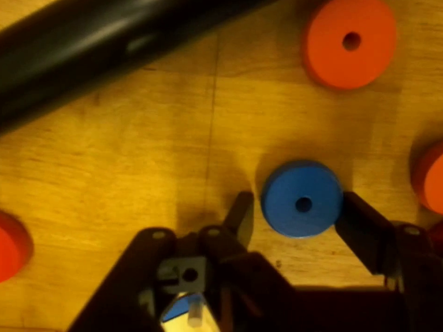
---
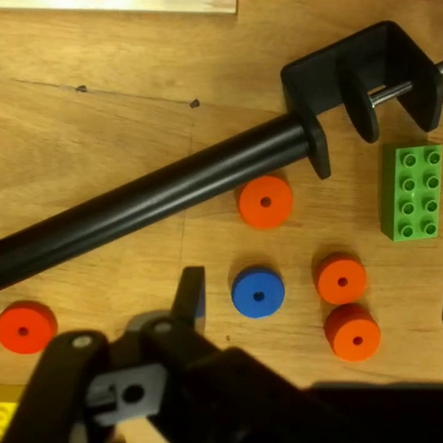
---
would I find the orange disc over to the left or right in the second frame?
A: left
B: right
B
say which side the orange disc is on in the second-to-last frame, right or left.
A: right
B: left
A
